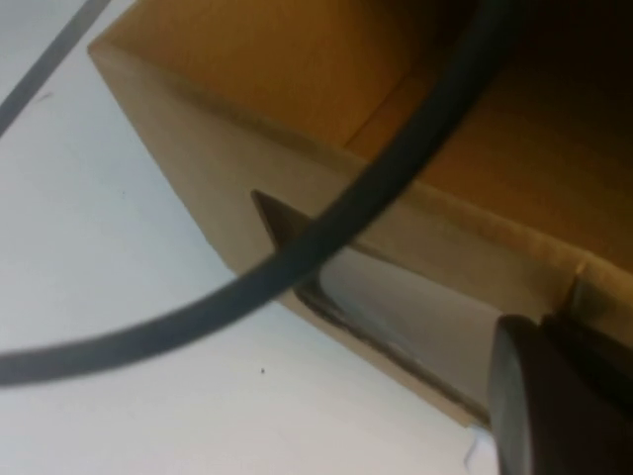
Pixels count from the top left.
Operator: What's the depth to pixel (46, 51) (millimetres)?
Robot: 652 millimetres
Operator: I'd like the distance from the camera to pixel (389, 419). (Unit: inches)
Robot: 15.1 inches
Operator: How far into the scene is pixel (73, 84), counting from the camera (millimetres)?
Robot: 615 millimetres
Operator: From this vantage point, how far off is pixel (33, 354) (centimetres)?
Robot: 45.3 centimetres
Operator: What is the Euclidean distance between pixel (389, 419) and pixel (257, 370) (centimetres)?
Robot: 9.6 centimetres
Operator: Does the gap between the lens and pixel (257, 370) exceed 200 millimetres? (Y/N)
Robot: Y
